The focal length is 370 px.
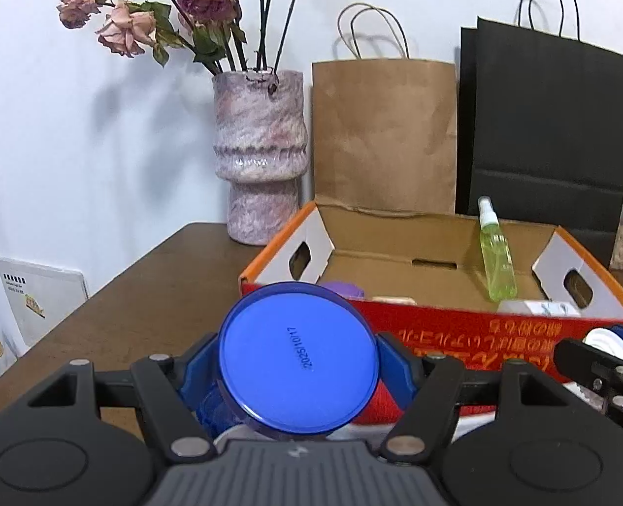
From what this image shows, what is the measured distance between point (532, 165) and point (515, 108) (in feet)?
0.25

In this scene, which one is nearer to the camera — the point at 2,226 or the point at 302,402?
the point at 302,402

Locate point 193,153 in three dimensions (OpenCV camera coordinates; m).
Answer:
(-0.206, -0.175, 0.604)

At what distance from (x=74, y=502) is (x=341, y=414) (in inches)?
3.85

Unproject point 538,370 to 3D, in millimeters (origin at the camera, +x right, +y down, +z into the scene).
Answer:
(64, 33, 85)

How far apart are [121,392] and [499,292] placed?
1.221 ft

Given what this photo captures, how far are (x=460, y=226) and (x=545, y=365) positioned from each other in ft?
0.76

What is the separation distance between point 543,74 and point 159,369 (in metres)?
0.51

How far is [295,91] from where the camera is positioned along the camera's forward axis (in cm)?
45.1

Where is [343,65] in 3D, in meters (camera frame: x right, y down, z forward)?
(0.046, -0.265, 0.470)

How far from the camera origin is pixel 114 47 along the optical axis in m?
0.33

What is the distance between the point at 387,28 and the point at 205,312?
0.47 meters

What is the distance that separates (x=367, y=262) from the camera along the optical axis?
1.523 feet

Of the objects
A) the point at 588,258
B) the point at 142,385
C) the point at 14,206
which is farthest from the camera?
the point at 14,206

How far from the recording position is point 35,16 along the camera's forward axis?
1.731ft

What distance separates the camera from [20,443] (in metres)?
0.05

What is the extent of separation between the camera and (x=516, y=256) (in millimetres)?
427

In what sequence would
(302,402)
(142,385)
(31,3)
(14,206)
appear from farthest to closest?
(14,206) > (31,3) > (302,402) > (142,385)

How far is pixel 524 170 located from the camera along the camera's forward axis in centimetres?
41.1

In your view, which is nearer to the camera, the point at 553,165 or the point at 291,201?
the point at 553,165

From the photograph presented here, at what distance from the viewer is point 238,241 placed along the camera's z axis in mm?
531

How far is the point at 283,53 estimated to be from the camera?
512 millimetres

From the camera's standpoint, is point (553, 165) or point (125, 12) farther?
point (553, 165)
